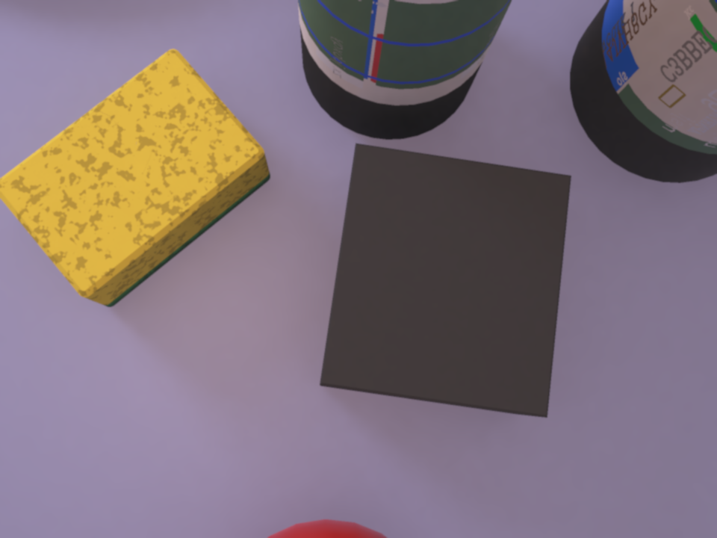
> How far into the scene is the sponge located at (x=135, y=180), counting from the camera? Tell me briefly.
Roughly 284 mm.
> Distance from camera to point (x=565, y=281) minus distance to the box located at (x=448, y=282): what is it? Tell me briefly.
Just about 47 mm.
> Is the distance from the camera to point (x=411, y=235) smaller than the distance from the camera to point (x=559, y=118)?
yes
> Is point (x=386, y=199) further back in the scene than point (x=241, y=29)?
no
> Now find how far the sponge located at (x=135, y=180) is from the box located at (x=448, y=282). Tell me briefly.
~122 mm
> How far do you reckon point (x=642, y=168) is from point (x=411, y=235)? Tell me briefly.
Around 114 mm.
